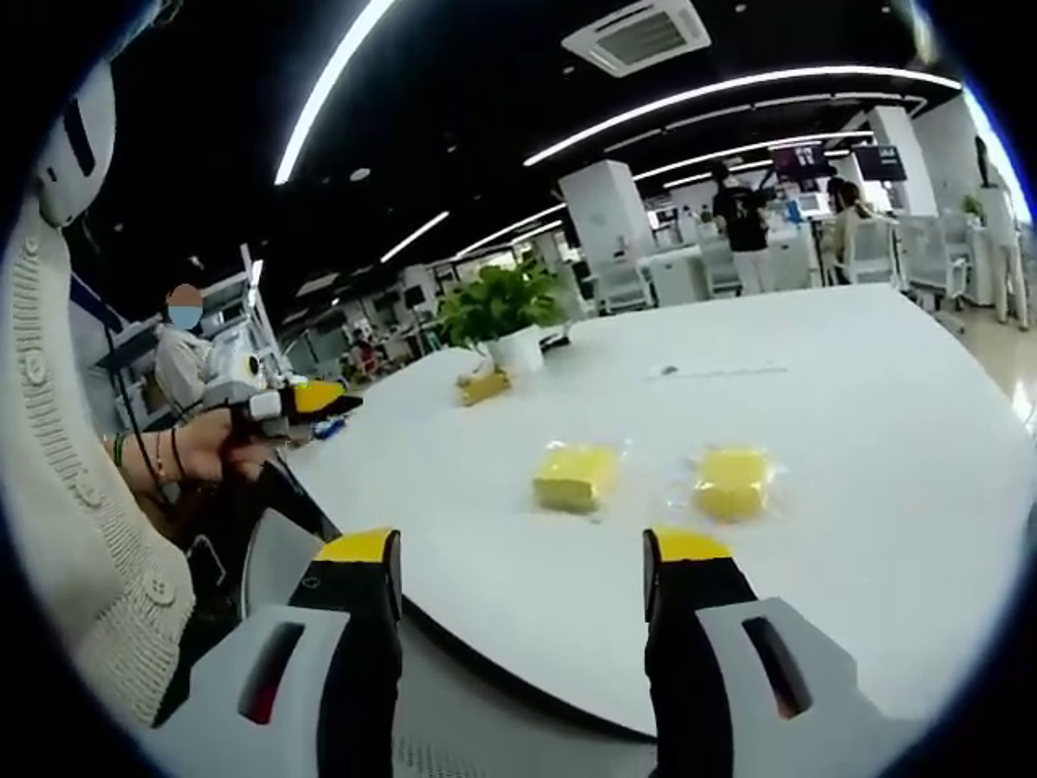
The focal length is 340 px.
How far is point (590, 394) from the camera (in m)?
0.69
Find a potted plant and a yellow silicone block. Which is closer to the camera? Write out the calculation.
Potted plant: pixel (498, 312), depth ≈ 84.1 cm
Yellow silicone block: pixel (574, 478), depth ≈ 38.7 cm
Depths: 38.7 < 84.1
Closer to the camera: yellow silicone block
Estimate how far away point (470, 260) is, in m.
5.76
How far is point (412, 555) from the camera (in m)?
0.40
